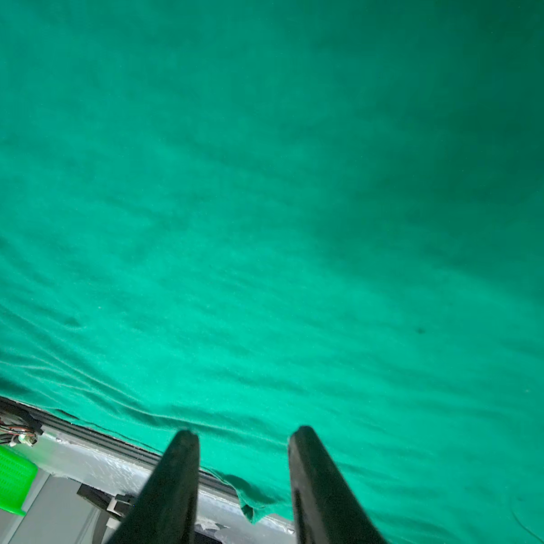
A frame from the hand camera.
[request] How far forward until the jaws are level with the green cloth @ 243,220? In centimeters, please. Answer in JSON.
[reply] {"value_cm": 3.2}
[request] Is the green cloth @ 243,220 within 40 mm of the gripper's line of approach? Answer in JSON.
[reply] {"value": false}
